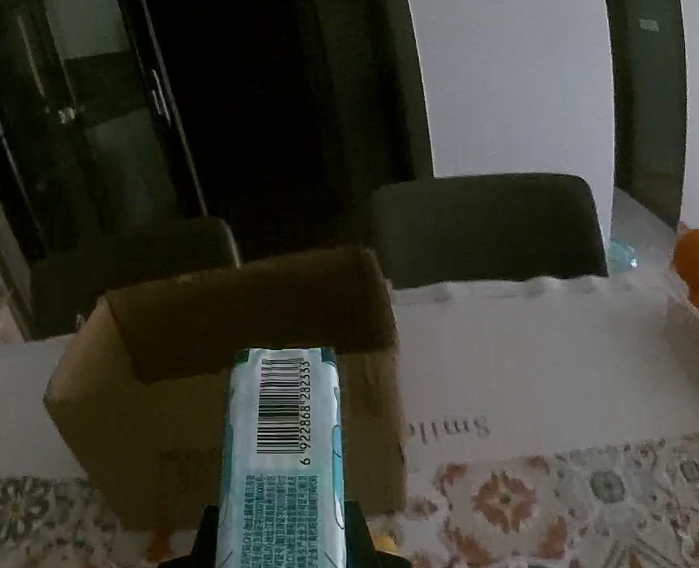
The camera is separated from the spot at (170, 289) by 15 inches.
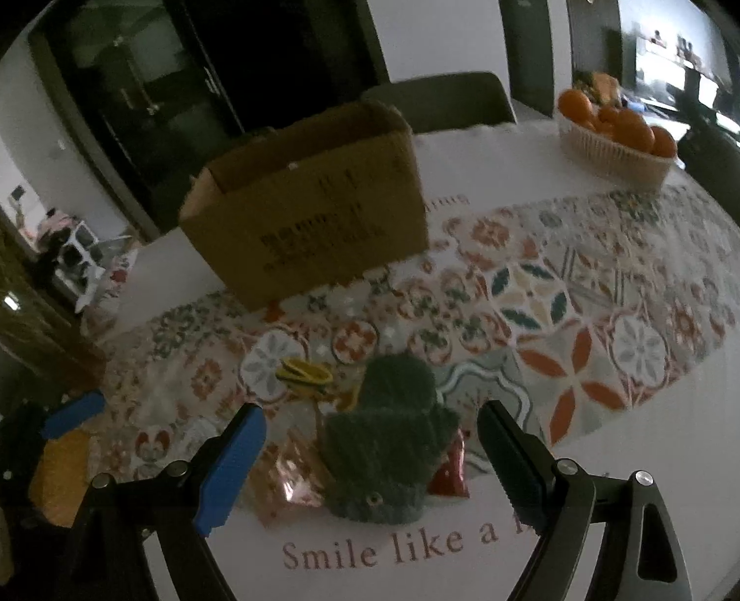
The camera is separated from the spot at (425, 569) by 6 inches.
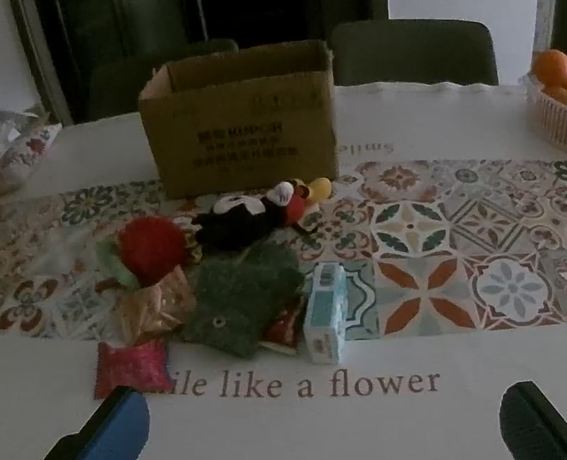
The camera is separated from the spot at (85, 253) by 20 inches.
